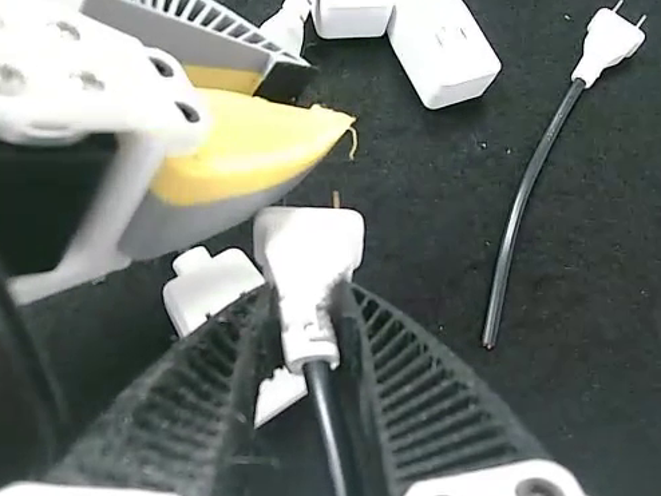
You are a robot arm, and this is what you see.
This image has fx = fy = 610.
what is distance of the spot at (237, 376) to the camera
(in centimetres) 10.1 centimetres
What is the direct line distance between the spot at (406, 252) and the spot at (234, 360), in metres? 0.120 metres
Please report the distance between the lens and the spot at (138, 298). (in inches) 7.8 inches
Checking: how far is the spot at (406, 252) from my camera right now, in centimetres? 21.7 centimetres
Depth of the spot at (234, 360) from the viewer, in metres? 0.106 metres
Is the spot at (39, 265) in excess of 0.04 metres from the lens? yes
